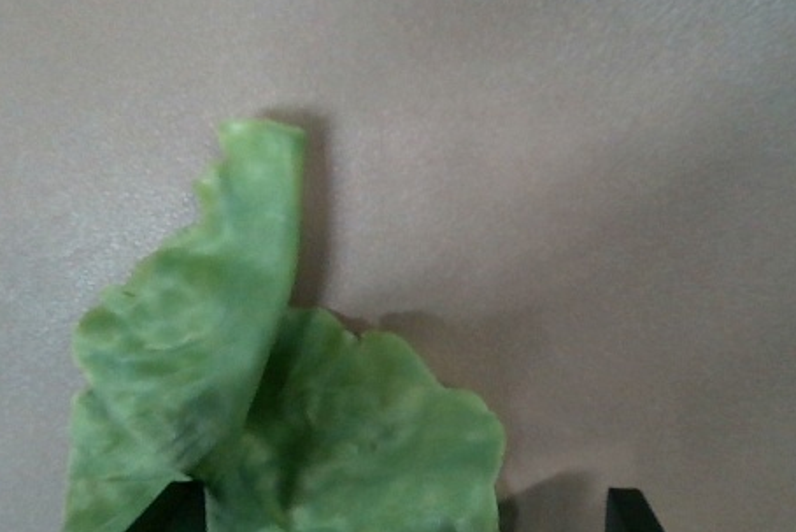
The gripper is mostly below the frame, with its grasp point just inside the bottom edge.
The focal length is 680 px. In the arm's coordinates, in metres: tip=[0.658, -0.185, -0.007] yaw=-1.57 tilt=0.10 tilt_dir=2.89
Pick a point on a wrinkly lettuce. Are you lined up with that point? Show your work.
Wrinkly lettuce: at (348, 467)
Going straight down, the gripper lands at: (406, 521)
Gap right in the image ~ -0.012 m
Gap up in the image ~ 0.019 m
Image right, in the arm's axes = (cos(yaw), sin(yaw)) = (cos(-1.57), sin(-1.57)) = (0.001, -1.000)
Image up, in the arm's axes = (-sin(yaw), cos(yaw)) = (1.000, 0.001)
Move = gap right * image right + gap up * image up = -0.012 * (0.001, -1.000) + 0.019 * (1.000, 0.001) = (0.019, 0.012) m
Target = tip + move = (0.658, -0.185) + (0.019, 0.012) = (0.677, -0.173) m
Distance to move = sqrt(0.019**2 + 0.012**2) = 0.022 m
Lined up (within 0.02 m)? 0.022 >= 0.02, so no
